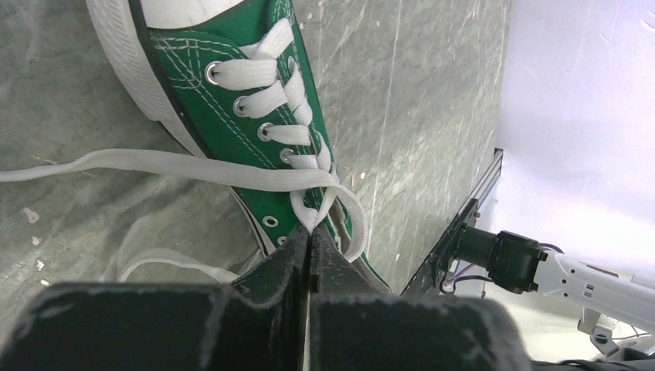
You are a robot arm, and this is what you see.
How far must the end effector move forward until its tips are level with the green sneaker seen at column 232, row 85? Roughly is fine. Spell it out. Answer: three centimetres
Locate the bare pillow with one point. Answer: not in view
